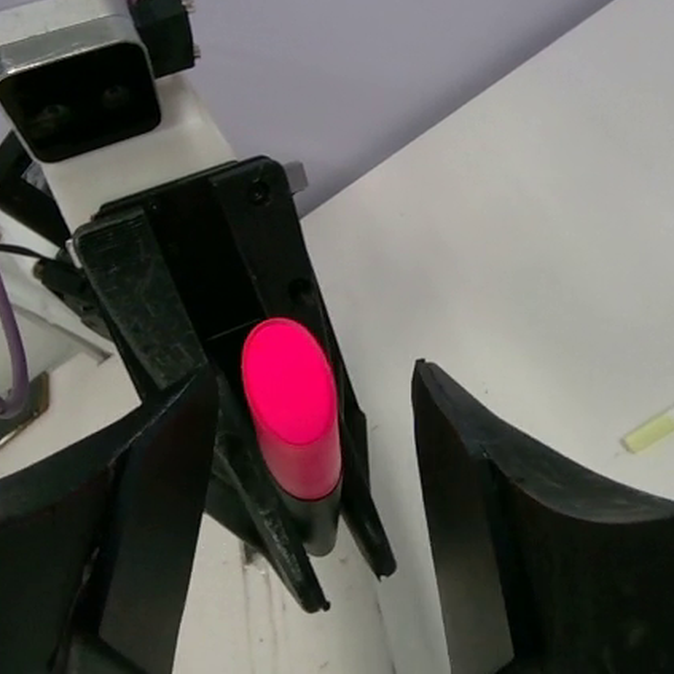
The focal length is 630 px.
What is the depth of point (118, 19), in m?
0.170
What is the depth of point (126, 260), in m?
0.181
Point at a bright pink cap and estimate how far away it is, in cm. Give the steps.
Location: (286, 367)
Endpoints: (253, 417), (336, 400)
Size in pixels = sqrt((336 - 253)^2 + (417 - 400)^2) = 85 px
Real size ≈ 1.7 cm
Depth = focal length * real size / size in pixels = 630 * 1.7 / 85 = 12.6 cm
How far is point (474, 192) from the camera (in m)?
0.602
